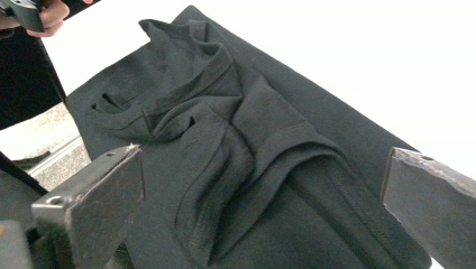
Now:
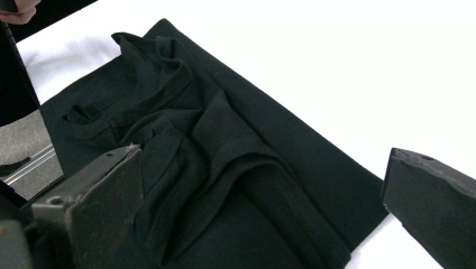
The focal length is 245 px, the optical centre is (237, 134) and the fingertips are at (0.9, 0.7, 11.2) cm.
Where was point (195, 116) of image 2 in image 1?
[236, 103]
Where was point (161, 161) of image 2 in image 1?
[204, 151]
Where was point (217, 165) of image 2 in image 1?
[266, 156]
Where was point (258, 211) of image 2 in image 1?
[312, 207]
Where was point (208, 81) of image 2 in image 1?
[246, 66]
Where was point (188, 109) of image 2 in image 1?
[227, 96]
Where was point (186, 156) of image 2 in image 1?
[232, 145]
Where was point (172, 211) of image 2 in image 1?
[217, 206]
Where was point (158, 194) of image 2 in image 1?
[203, 187]
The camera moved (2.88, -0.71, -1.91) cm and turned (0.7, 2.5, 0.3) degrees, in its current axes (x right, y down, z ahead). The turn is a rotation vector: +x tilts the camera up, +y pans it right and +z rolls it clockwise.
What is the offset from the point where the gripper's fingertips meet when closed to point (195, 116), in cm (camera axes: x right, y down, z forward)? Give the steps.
Match in image 1: (236, 103)
Lens distortion: small
Corrected for the turn = (236, 103) rotated by (-0.7, -2.5, -0.3) degrees = (225, 106)
Disparity in x = 225 - 195 = 30 px
Pixels from centre = 225 - 237 = -12 px
Depth = (focal length · move right - pixels from centre · move ahead) / disparity = (245 · 2.88 - (-12) · (-1.91)) / 30 = (705.6 - 22.92) / 30 = 682.68 / 30 = 22.8 cm
Right of the camera = (x - centre x) · depth / focal length = (195 - 237) · 22.8 / 245 = -3.9 cm
Down from the camera = (y - centre y) · depth / focal length = (116 - 134) · 22.8 / 245 = -1.7 cm
Offset = (right, down, depth) - fingertips = (-3.9, -1.7, 22.8) - (0.9, 0.7, 11.2) = (-4.8, -2.4, 11.6) cm
Between the fingers? no
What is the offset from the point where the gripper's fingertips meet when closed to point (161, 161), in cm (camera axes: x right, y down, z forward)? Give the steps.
Match in image 1: (204, 151)
Lens distortion: small
Corrected for the turn = (204, 151) rotated by (-0.7, -2.5, -0.3) degrees = (193, 154)
Disparity in x = 193 - 161 = 32 px
Pixels from centre = 193 - 237 = -44 px
Depth = (focal length · move right - pixels from centre · move ahead) / disparity = (245 · 2.88 - (-44) · (-1.91)) / 32 = (705.6 - 84.04) / 32 = 621.56 / 32 = 19.4 cm
Right of the camera = (x - centre x) · depth / focal length = (161 - 237) · 19.4 / 245 = -6.0 cm
Down from the camera = (y - centre y) · depth / focal length = (161 - 134) · 19.4 / 245 = 2.1 cm
Offset = (right, down, depth) - fingertips = (-6.0, 2.1, 19.4) - (0.9, 0.7, 11.2) = (-6.9, 1.4, 8.2) cm
Between the fingers? no
